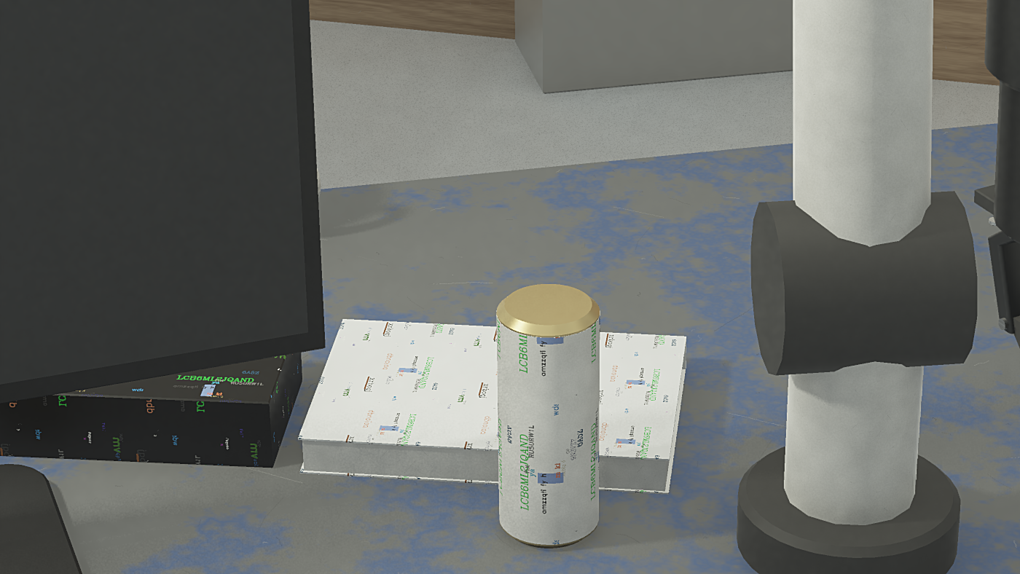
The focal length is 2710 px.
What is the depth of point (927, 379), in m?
1.583
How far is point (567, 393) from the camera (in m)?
1.382
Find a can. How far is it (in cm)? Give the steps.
Position in the image: (548, 414)
Edges: (547, 284), (547, 548)
Size in pixels = 548 - 284 = 264 px
Real size ~ 14.0 cm
Depth = focal length * real size / size in pixels = 2710 * 14.0 / 264 = 143.7 cm
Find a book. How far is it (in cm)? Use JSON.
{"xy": [449, 406], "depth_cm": 151.6}
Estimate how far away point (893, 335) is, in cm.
132.0
